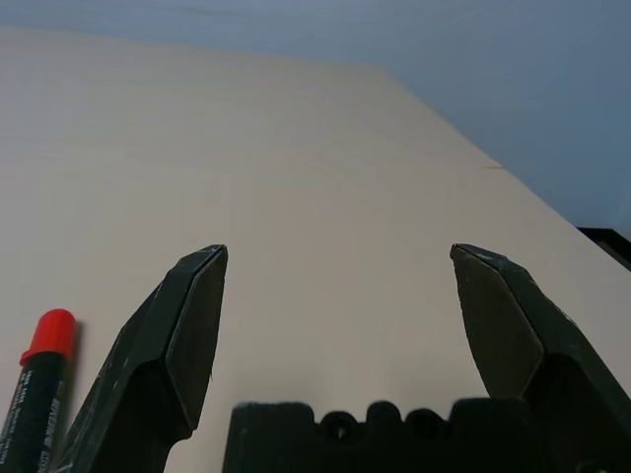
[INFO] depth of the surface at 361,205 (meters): 0.36
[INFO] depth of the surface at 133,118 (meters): 0.46
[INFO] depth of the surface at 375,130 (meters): 0.54
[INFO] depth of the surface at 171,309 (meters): 0.08
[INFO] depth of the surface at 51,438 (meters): 0.14
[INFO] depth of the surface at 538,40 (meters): 0.80
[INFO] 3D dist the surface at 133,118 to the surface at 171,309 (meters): 0.45
